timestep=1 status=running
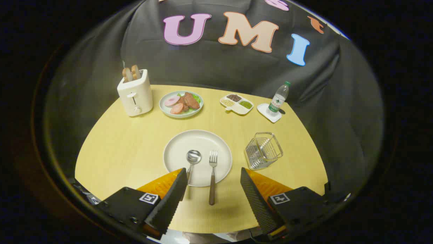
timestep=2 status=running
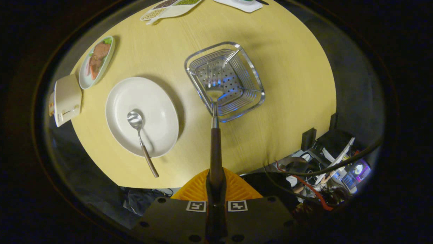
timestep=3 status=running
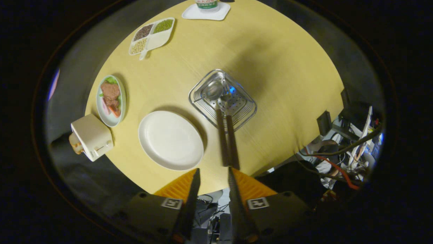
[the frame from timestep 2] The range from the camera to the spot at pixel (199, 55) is 20.1 centimetres.
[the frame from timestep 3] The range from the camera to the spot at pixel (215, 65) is 25.0 centimetres.
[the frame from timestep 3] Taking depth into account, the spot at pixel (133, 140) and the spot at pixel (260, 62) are 49.8 centimetres apart.
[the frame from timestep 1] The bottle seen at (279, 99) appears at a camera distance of 52.1 centimetres.
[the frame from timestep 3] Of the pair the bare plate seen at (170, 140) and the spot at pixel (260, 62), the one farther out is the bare plate seen at (170, 140).
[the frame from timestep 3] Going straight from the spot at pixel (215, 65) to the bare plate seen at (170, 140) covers 26.1 centimetres.
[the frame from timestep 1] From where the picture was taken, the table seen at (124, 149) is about 28.1 centimetres away.
